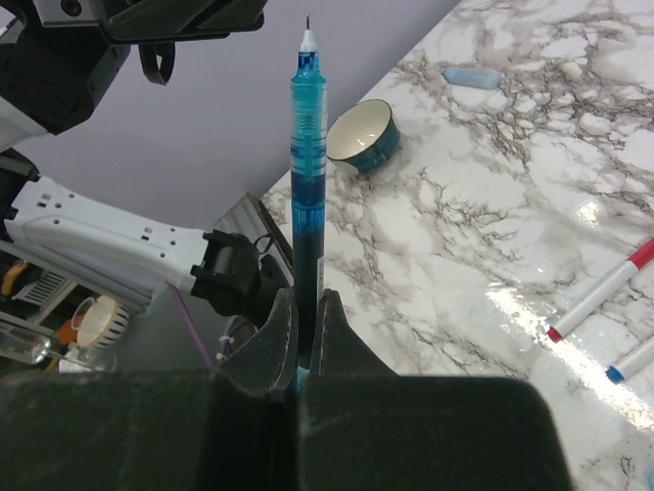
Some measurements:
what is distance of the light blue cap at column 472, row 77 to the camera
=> About 58.2 centimeters
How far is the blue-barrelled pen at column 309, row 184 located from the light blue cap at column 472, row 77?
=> About 56.9 centimeters
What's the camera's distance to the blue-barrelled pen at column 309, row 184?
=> About 10.9 centimeters
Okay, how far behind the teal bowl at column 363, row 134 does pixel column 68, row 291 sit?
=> About 158.1 centimeters
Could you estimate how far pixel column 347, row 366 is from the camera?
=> About 8.0 centimeters
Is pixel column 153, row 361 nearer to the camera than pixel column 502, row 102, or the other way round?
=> Pixel column 502, row 102
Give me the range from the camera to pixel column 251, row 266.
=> About 49.1 centimeters
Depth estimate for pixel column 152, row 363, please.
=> About 68.2 centimeters
